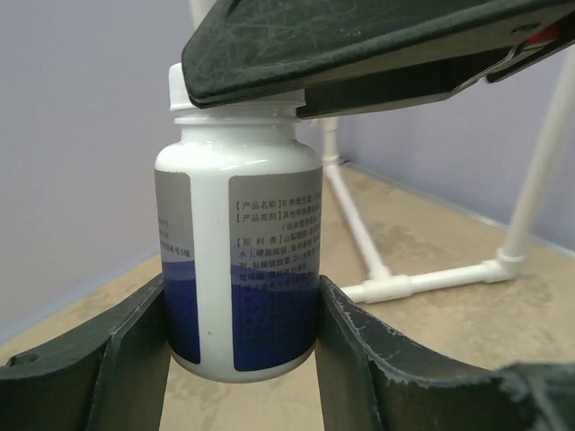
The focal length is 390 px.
Prompt: Along the viewing direction, how far away is pixel column 190, row 97? Tell me briefly.
Response: Estimated at 97 mm.

Prompt: What's the depth to pixel column 357, row 400? Tell me briefly.
Response: Estimated at 81 mm.

Prompt: Let me know the depth of pixel column 131, row 362. Tell me briefly.
Response: About 88 mm.

Prompt: What depth would a depth sensor at the camera report for pixel column 374, row 26? Tell me briefly.
Response: About 79 mm from the camera.

Prompt: Pixel column 387, row 263 or pixel column 492, row 65: which one is farther away from the camera? Answer in a sentence.
Response: I'd go with pixel column 387, row 263.

Prompt: Along the viewing direction, how far away is pixel column 145, row 338? Answer in a sentence.
Response: I'd estimate 99 mm.

Prompt: So how far is pixel column 190, row 97 from pixel column 387, row 263? Answer in a sentence.
Response: I'd say 599 mm.

